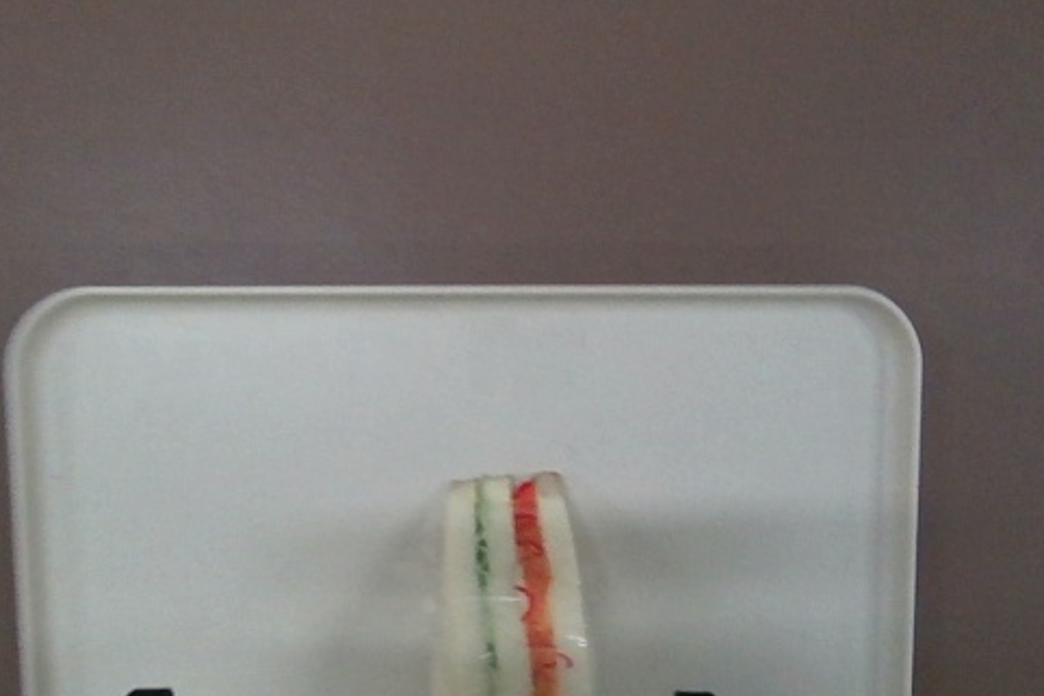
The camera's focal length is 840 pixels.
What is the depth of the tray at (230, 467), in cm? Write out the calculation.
Physical span ~ 38.4 cm
Edge pixels: (18, 608), (912, 608)
Span in pixels = 912 - 18 = 894 px
Distance from the camera = focal length * physical span / span in pixels = 840 * 38.4 / 894 = 36.1 cm
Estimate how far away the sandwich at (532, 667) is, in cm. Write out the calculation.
Physical span ~ 6.0 cm
Edge pixels: (433, 665), (593, 669)
Span in pixels = sqrt((593 - 433)**2 + (669 - 665)**2) = 160 px
Distance from the camera = focal length * physical span / span in pixels = 840 * 6.0 / 160 = 31.5 cm
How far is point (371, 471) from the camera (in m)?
0.351
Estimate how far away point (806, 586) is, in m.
0.369
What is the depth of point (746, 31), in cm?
35.2
